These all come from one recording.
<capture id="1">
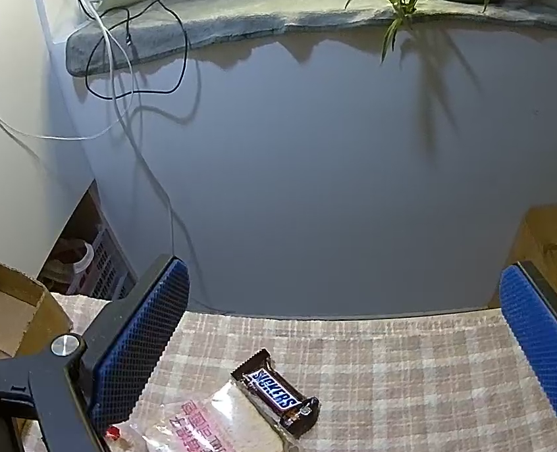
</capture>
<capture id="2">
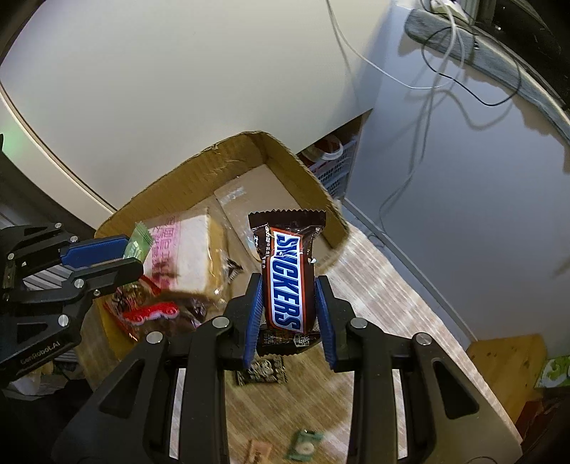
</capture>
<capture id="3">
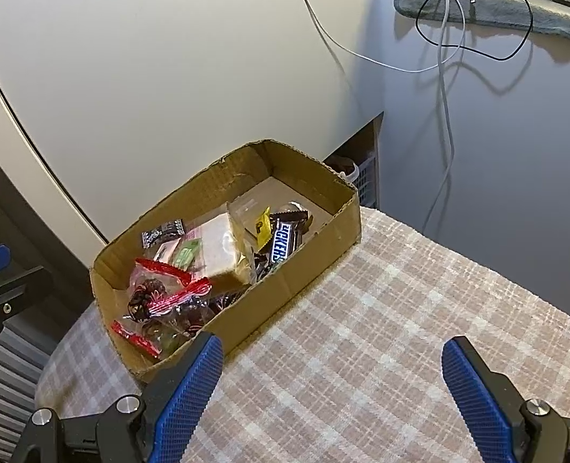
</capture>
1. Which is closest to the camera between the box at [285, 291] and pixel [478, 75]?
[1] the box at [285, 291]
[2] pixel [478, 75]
1
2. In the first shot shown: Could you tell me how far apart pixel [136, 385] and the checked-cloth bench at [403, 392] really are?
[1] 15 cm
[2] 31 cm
2
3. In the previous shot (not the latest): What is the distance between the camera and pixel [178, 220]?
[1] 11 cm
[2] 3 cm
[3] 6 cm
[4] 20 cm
4
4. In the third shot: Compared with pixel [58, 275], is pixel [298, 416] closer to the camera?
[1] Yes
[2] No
1
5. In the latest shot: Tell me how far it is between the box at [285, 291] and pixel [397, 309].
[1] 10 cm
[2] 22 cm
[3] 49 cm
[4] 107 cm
1
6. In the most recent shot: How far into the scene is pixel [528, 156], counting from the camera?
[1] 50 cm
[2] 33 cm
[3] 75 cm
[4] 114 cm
1
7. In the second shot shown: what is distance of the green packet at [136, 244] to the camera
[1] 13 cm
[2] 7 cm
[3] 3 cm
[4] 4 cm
1
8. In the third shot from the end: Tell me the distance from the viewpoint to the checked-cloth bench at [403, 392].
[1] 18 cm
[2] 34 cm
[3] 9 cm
2
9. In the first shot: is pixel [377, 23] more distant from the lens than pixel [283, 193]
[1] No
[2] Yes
1
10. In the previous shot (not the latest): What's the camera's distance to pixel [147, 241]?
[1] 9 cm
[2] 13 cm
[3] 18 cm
2
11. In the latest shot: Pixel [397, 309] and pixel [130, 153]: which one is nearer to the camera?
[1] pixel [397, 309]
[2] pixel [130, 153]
1
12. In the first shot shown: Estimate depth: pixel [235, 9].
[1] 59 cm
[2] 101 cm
1
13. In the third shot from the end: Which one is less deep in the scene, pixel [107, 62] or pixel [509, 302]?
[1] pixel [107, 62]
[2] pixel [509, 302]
2
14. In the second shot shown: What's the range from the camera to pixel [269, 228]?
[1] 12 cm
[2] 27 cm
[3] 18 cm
1
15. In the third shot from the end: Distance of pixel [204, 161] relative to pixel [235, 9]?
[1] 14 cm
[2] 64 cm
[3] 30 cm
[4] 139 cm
3
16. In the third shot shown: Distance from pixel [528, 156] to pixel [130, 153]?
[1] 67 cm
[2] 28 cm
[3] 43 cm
1
